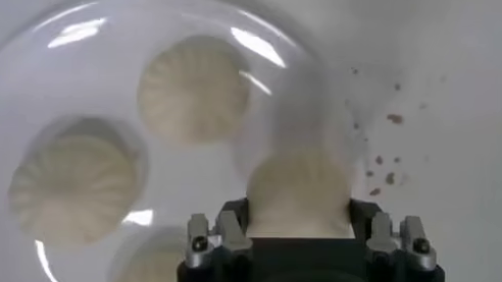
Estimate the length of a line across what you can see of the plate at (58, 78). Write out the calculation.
Physical size ~ 21.0 cm
Edges: (57, 12), (171, 237)
Apparent size = sqrt((171 - 57)**2 + (237 - 12)**2) = 252 px
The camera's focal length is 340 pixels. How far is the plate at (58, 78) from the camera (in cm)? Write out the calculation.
Distance = focal length * physical size / apparent size = 340 * 21.0 / 252 = 28.3 cm
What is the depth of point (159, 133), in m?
0.285
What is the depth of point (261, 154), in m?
0.300
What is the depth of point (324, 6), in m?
0.314
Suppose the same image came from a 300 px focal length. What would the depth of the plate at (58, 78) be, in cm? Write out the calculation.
Distance = focal length * physical size / apparent size = 300 * 21.0 / 252 = 25.0 cm
